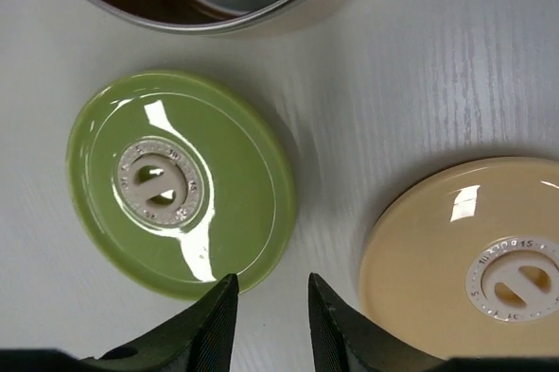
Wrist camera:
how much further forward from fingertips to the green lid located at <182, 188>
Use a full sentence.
For the fingertips to be even with the green lid located at <182, 188>, the arm must advance 2 inches.
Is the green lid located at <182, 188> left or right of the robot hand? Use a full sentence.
Relative to the end effector, the green lid located at <182, 188> falls on the left.
